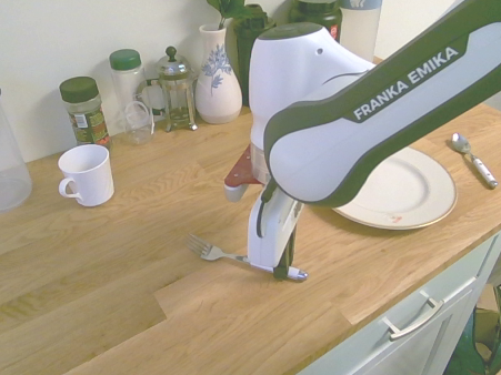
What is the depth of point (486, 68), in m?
0.276
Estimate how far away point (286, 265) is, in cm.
61.5
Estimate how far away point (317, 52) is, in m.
0.427
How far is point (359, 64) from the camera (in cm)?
42.5
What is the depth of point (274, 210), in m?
0.480
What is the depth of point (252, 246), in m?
0.494
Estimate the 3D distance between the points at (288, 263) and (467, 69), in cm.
39.3
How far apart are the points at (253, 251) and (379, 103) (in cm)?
24.7
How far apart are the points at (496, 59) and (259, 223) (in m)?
0.274
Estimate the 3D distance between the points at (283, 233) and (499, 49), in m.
0.308
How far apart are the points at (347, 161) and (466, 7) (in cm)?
13.2
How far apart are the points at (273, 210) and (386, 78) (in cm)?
21.7
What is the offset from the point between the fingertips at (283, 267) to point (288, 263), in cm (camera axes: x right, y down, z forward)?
0.4, -1.2, -2.7
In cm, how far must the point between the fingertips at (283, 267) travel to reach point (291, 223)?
12.0
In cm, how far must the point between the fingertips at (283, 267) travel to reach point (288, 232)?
12.2
